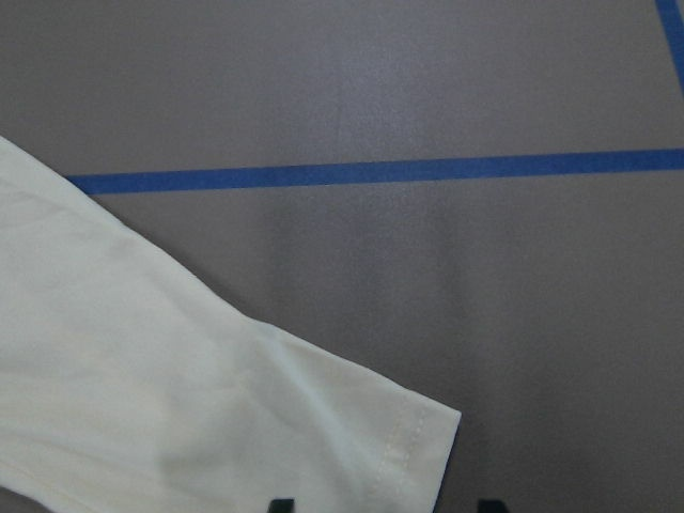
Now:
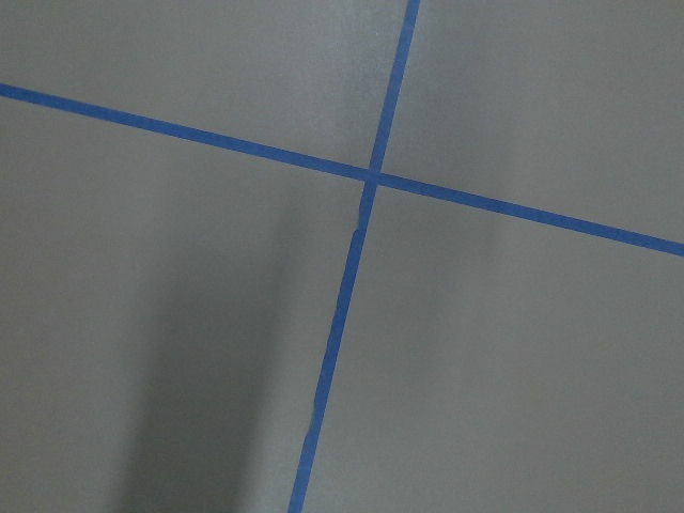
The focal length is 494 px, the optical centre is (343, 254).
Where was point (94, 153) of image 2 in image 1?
[203, 248]
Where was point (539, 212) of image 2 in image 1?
out of view
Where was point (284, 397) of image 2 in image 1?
out of view
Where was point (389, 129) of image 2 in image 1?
out of view
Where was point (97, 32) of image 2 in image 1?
[168, 66]
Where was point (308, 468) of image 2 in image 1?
out of view
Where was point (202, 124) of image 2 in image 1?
[377, 152]
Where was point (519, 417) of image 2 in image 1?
out of view
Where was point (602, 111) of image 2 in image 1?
out of view
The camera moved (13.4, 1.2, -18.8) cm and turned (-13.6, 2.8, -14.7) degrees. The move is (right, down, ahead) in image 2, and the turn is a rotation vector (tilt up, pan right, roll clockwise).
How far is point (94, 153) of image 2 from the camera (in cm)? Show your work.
Same point in image 1: (203, 248)
Lens distortion: small
Corrected for the turn = (203, 248) rotated by (13.6, -2.8, 14.7) degrees = (192, 87)
Parallax in x = 192 - 94 = 98 px
Pixels from centre = 192 - 343 = -151 px
Depth = (focal length · move right - pixels from centre · move ahead) / parallax = (494 · 13.4 - (-151) · (-18.8)) / 98 = (6619.6 - 2838.8) / 98 = 3780.8 / 98 = 38.6 cm
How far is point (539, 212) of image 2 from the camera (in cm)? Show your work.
Same point in image 1: out of view, so can't triangulate
Estimated depth ≈ 39.5 cm
